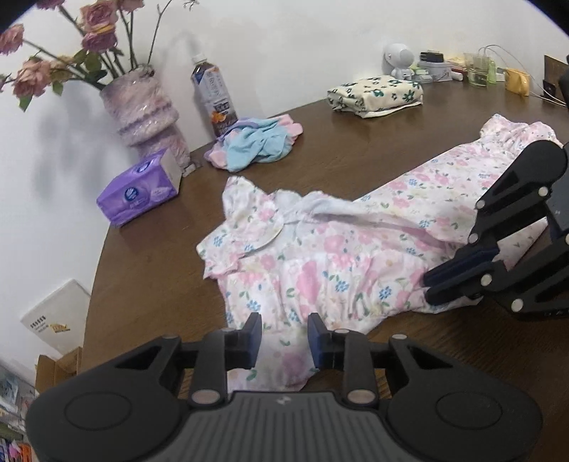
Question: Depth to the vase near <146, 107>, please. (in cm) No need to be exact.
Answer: Close to 38 centimeters.

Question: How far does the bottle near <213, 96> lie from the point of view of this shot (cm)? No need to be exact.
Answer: That's 46 centimeters.

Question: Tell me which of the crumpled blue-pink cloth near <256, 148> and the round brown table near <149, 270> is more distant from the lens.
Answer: Farther: the crumpled blue-pink cloth

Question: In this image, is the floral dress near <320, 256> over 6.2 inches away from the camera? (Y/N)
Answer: Y

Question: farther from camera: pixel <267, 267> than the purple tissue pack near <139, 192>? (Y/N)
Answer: N

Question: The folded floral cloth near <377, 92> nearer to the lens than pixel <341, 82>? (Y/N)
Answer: Y

